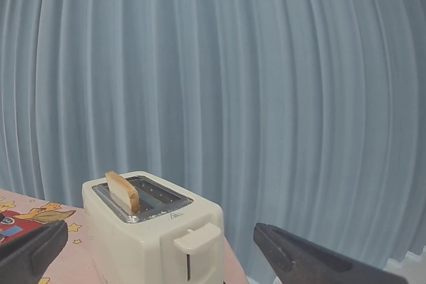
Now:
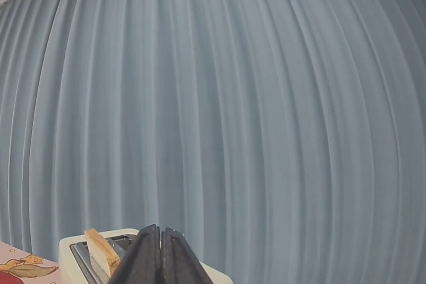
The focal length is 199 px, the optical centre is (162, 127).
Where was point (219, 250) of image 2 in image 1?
[215, 193]
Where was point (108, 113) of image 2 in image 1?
[110, 65]
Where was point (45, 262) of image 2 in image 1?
[63, 207]
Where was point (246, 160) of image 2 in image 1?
[243, 110]
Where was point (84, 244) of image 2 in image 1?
[105, 185]
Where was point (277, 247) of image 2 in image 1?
[268, 192]
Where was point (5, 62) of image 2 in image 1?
[0, 20]
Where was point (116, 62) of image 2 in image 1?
[116, 13]
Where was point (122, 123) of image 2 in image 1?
[124, 75]
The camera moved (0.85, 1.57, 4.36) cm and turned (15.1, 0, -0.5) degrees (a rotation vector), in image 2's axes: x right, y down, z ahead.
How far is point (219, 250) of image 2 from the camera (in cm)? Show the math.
Same point in image 1: (215, 193)
Lens distortion: too large to triangulate
Depth ≈ 79.2 cm
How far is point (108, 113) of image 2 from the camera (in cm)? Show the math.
Same point in image 1: (110, 65)
Lens distortion: small
With the camera's turn undone = (110, 65) rotated by (-15.1, 0, 0.5) degrees = (113, 119)
Shift in y = 119 - 113 = 6 px, too small to triangulate
Depth ≈ 102.7 cm
